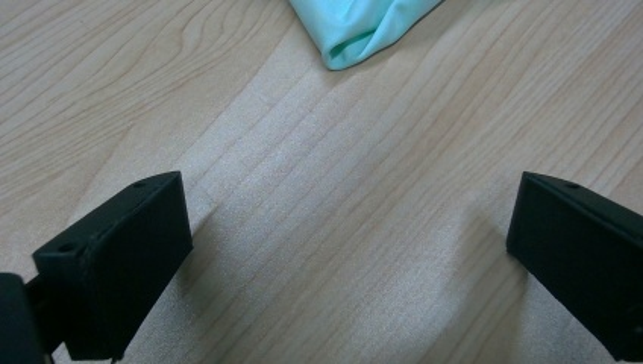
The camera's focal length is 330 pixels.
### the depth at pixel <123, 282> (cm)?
6.2 cm

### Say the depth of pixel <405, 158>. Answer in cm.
10.6 cm

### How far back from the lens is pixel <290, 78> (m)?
0.119 m

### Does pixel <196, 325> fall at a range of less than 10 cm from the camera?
yep

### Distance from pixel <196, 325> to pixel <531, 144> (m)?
0.116 m

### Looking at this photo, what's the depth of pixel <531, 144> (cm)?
10.8 cm

